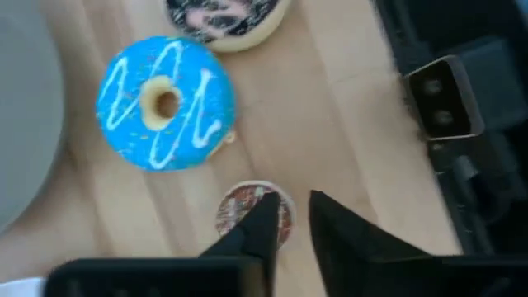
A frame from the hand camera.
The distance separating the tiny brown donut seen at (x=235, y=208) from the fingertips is 0.08 meters.
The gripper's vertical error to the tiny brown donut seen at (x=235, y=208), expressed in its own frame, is 0.04 meters down.
